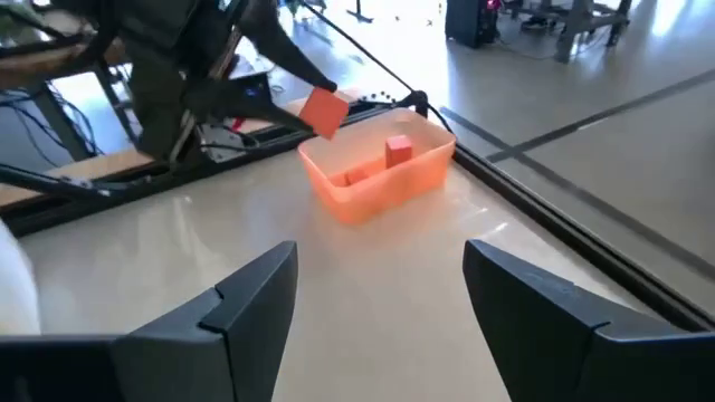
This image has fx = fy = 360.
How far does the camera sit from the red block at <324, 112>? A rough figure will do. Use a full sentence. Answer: In this image, the depth of the red block at <324, 112> is roughly 27 cm.
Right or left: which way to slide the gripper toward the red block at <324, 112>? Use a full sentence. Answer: Relative to my fingers, the red block at <324, 112> is on my left.
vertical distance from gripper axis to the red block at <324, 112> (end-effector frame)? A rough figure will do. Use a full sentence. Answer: In the eye-in-hand camera, the up/down gap between the gripper's aim and the red block at <324, 112> is 2 cm up.
